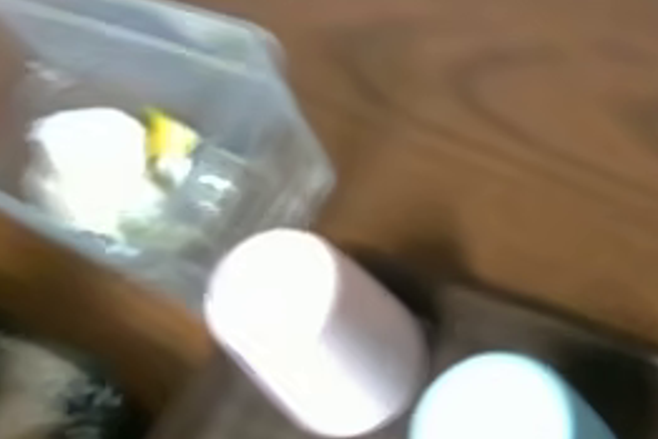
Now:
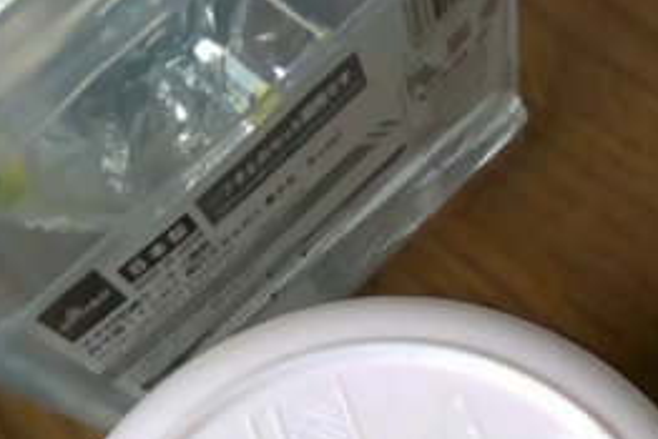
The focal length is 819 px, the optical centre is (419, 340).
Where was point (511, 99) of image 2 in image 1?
[319, 168]
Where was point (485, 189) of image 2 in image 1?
[325, 203]
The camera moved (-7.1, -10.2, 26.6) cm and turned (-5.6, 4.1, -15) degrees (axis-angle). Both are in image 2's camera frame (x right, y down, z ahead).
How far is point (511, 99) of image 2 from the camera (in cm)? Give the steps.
Same point in image 1: (319, 168)
Lens distortion: small
Corrected for the turn = (319, 168) rotated by (5.6, -4.1, 15) degrees = (317, 52)
Parallax in x = 317 - 511 = -194 px
Pixels from centre = 317 - 419 = -102 px
Depth = (focal length × move right - pixels from centre × move ahead) / parallax = (819 × (-7.1) - (-102) × 26.6) / (-194) = (-5814.9 - (-2713.2)) / (-194) = -3101.7 / (-194) = 16.0 cm
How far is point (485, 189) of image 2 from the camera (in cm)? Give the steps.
Same point in image 1: (325, 203)
Lens distortion: small
Corrected for the turn = (325, 203) rotated by (5.6, -4.1, 15) degrees = (314, 90)
Parallax in x = 314 - 485 = -171 px
Pixels from centre = 314 - 419 = -105 px
Depth = (focal length × move right - pixels from centre × move ahead) / parallax = (819 × (-7.1) - (-105) × 26.6) / (-171) = (-5814.9 - (-2793)) / (-171) = -3021.9 / (-171) = 17.7 cm
